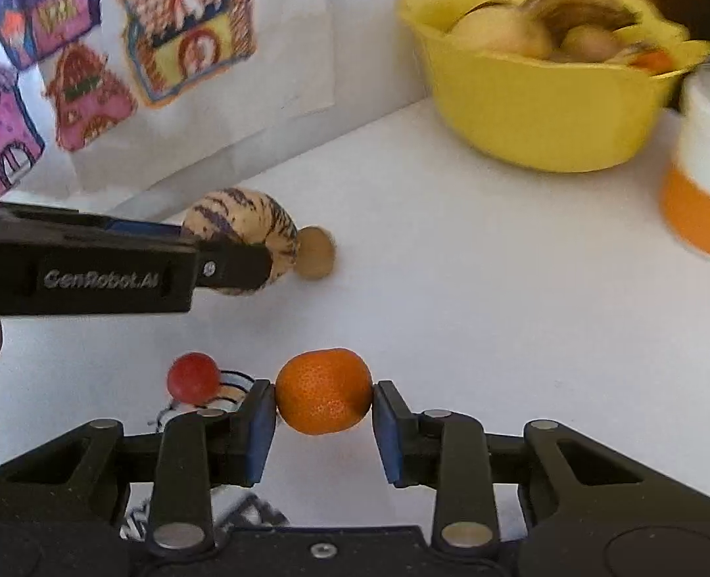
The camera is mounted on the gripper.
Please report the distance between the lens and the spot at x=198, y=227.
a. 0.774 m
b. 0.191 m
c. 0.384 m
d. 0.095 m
b

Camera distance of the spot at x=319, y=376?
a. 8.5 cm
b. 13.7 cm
b

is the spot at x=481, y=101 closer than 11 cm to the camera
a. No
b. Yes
a

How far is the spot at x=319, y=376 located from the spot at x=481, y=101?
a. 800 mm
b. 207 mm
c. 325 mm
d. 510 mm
b

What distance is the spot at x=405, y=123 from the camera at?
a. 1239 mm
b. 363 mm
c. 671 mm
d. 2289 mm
b

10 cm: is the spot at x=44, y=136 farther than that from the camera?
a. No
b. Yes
b

